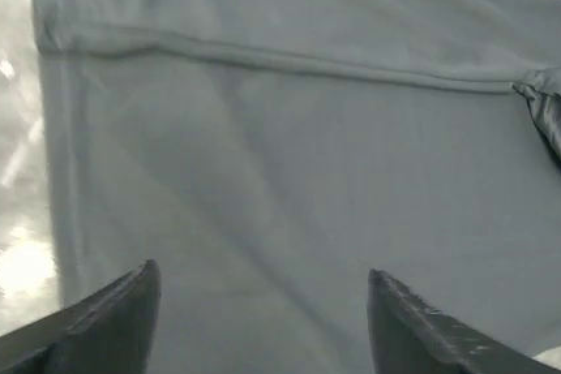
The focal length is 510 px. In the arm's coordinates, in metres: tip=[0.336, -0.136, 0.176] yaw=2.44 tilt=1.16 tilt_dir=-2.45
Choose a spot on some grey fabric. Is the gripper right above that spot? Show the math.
Grey fabric: pixel (286, 117)
Going straight down, the gripper lands at: (167, 310)
Error right in the picture: about 0.070 m
Error up in the picture: about 0.130 m
Picture right, in the arm's axes = (cos(yaw), sin(yaw)) = (cos(2.44), sin(2.44)) = (-0.764, 0.645)
Picture up, in the arm's axes = (-sin(yaw), cos(yaw)) = (-0.645, -0.764)
Move = error right * picture right + error up * picture up = 0.070 * (-0.764, 0.645) + 0.130 * (-0.645, -0.764) = (-0.137, -0.054) m
Goal = tip + move = (0.336, -0.136) + (-0.137, -0.054) = (0.199, -0.190) m
Distance to move = sqrt((-0.137)^2 + (-0.054)^2) = 0.147 m
Lined up (within 0.02 m)? 0.147 >= 0.02, so no
